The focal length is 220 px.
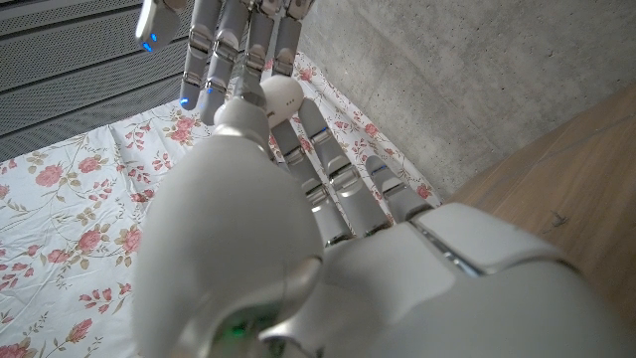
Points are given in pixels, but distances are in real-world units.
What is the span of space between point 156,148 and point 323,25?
89.9 cm

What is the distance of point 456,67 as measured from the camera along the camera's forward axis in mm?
694

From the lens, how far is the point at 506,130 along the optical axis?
66.4 cm

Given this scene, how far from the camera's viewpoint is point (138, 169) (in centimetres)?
69.3

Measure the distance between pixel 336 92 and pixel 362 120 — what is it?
174 millimetres

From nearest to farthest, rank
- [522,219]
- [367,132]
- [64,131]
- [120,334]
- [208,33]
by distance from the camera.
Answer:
1. [208,33]
2. [522,219]
3. [120,334]
4. [367,132]
5. [64,131]

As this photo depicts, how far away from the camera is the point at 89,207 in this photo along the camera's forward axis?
0.618 m

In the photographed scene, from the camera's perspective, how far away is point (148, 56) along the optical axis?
51.05 inches

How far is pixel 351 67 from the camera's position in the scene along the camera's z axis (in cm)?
105.1

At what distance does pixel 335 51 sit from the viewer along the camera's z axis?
1088mm

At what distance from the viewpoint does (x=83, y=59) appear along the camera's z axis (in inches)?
44.24

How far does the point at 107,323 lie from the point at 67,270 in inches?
6.53

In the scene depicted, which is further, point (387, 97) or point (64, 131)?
point (64, 131)

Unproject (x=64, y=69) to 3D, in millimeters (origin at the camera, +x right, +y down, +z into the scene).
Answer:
(-1243, -529, 1103)

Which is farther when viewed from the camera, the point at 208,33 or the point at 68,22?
the point at 68,22

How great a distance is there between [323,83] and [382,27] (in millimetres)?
305

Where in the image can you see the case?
(283, 96)

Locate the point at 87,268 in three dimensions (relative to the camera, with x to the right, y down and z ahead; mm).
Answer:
(-569, 196, 558)
